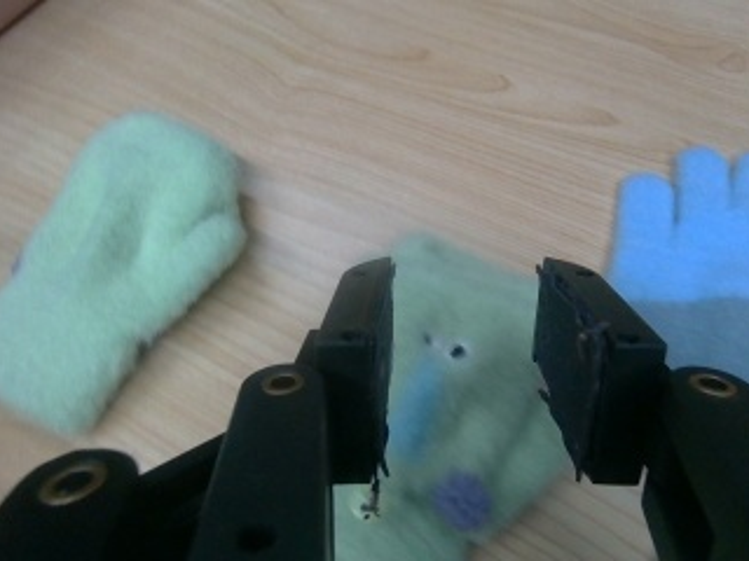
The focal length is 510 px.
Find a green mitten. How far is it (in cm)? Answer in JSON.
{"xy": [136, 241], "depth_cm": 17.8}
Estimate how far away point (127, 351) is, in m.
0.164
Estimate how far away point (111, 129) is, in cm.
19.7
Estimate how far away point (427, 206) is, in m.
0.204
